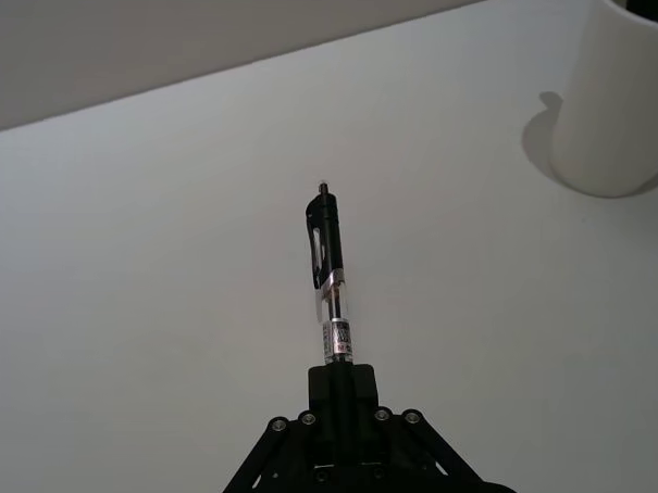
Operator: I want the one farther from the camera, the spot at pixel 263,15 or the spot at pixel 512,130.
Robot: spot at pixel 263,15
Operator: What depth would a depth sensor at the camera report for the spot at pixel 479,219? Use cm. Just the number.
Robot: 26.3
Operator: Which has the lower depth value, the spot at pixel 251,144 or the spot at pixel 436,59?
Robot: spot at pixel 251,144
Operator: Tell me how far into the scene the spot at pixel 586,127 sits, measured from the camera. Use cm. Just the number.
Robot: 23.8
Operator: What is the distance between the camera and the spot at pixel 432,276? Use cm. Just the number.
Robot: 24.3
